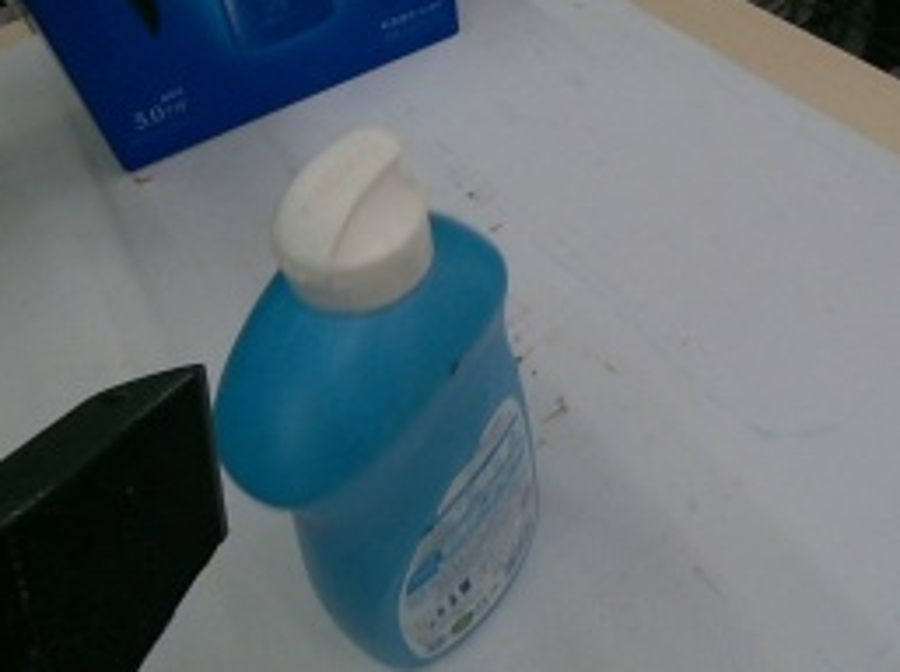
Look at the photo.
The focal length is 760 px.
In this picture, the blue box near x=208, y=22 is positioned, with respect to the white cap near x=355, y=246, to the left.
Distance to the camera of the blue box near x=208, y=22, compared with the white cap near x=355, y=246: farther.
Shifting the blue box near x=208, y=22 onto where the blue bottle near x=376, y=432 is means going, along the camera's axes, 149 mm to the right, 207 mm down and 267 mm back.
